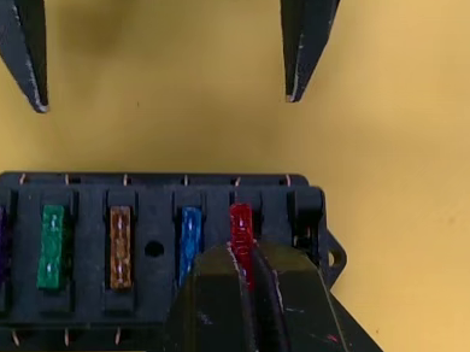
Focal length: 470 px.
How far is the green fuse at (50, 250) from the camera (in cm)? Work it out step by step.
Real size ≈ 1.9 cm
Edge pixels: (48, 288), (53, 205)
Size in pixels = √((53 - 48)² + (288 - 205)²) = 83 px
Distance from the camera = focal length · real size / size in pixels = 470 · 1.9 / 83 = 10.8 cm
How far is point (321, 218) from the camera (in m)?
0.121
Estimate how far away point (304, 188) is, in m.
0.123
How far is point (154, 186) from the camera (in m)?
0.120
